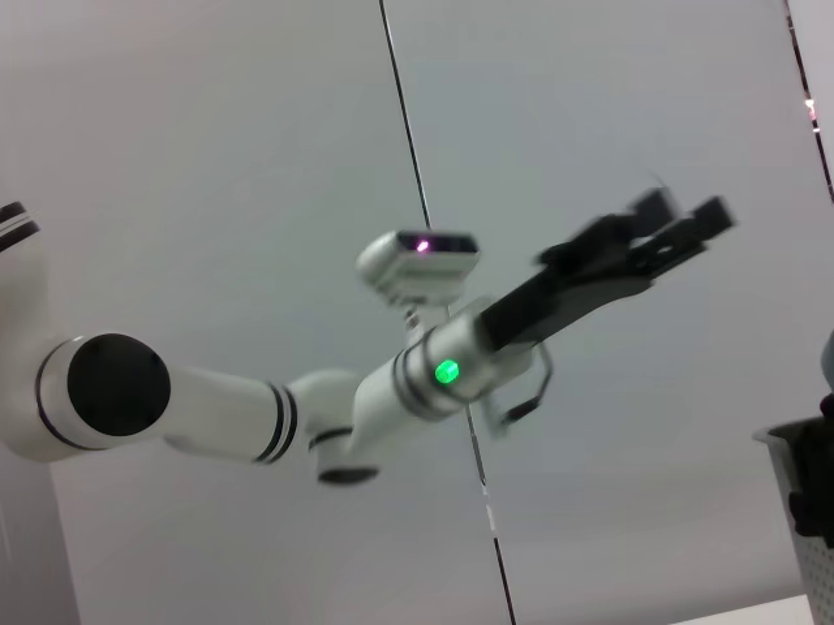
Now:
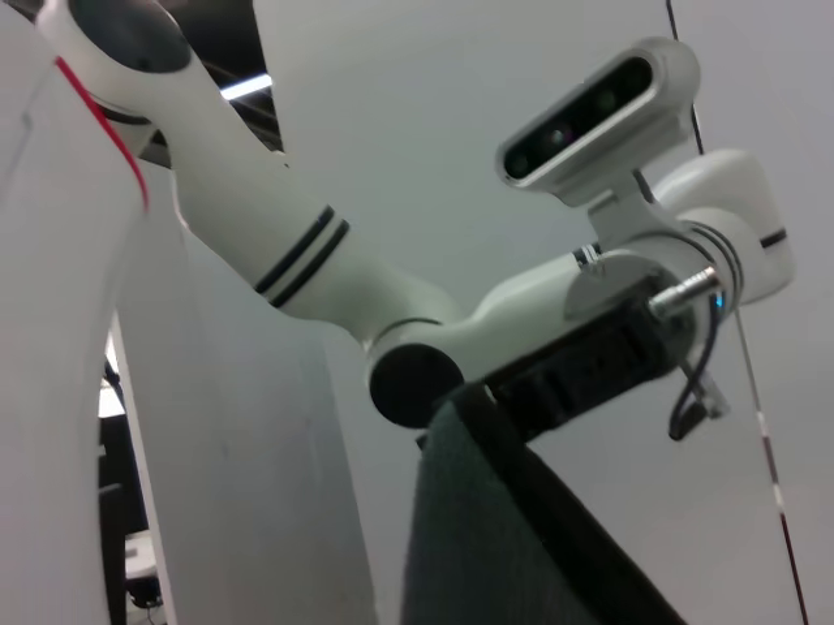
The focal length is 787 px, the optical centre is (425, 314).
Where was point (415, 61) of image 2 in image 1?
[145, 70]
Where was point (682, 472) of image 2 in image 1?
[401, 475]
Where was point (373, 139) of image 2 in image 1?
[96, 143]
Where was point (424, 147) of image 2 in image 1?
[153, 156]
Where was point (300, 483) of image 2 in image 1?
out of view
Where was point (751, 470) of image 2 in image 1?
[461, 470]
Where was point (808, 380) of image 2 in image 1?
[507, 387]
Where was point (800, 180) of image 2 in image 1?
[499, 213]
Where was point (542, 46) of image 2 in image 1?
[276, 72]
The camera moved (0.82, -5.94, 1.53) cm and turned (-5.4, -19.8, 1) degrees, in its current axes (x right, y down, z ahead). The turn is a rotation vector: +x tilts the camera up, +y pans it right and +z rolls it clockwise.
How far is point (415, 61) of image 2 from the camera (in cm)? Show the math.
Match in image 1: (145, 70)
Lens distortion: small
Corrected for the turn = (145, 70) rotated by (5.4, 19.8, -1) degrees = (419, 6)
Parallax in y = 6 - 61 = -55 px
Pixels from centre = 6 - 314 = -308 px
Depth = (focal length * move down - pixels from centre * move ahead) / parallax = (787 * (-5.94) - (-308) * 1.53) / (-55) = (-4674.78 - (-471.24)) / (-55) = -4203.54 / (-55) = 76.4 cm
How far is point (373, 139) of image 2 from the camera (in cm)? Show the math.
Match in image 1: (96, 143)
Lens distortion: small
Corrected for the turn = (96, 143) rotated by (5.4, 19.8, -1) degrees = (378, 83)
Parallax in y = 83 - 139 = -56 px
Pixels from centre = 83 - 314 = -231 px
Depth = (focal length * move down - pixels from centre * move ahead) / parallax = (787 * (-5.94) - (-231) * 1.53) / (-56) = (-4674.78 - (-353.43)) / (-56) = -4321.35 / (-56) = 77.2 cm
